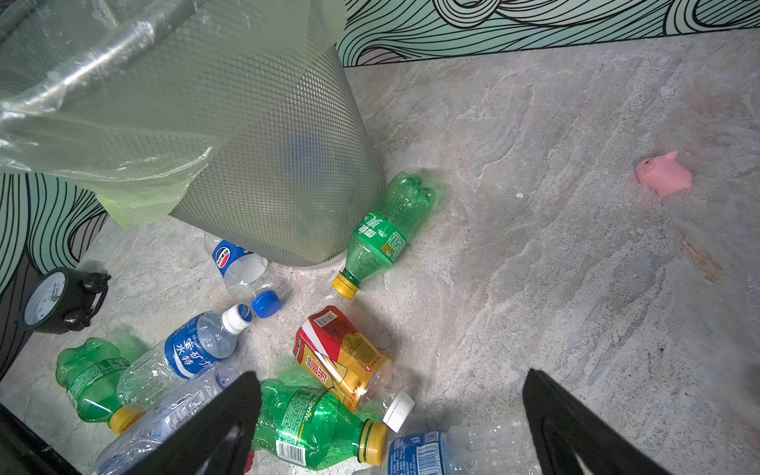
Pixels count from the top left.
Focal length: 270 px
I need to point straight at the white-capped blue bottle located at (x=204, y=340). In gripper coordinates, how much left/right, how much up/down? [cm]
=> Go 21.8 cm left and 16.2 cm down.
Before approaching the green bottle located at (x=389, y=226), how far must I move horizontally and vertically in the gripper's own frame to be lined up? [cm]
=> Shift 0.2 cm right and 4.3 cm down.
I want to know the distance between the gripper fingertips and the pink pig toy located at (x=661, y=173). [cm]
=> I estimate 35.4 cm.
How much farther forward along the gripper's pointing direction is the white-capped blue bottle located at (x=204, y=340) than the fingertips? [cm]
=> It's 17.0 cm.
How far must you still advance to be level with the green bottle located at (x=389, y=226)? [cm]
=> The green bottle located at (x=389, y=226): 21.5 cm.
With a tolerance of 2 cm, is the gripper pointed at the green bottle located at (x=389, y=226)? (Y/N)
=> N.
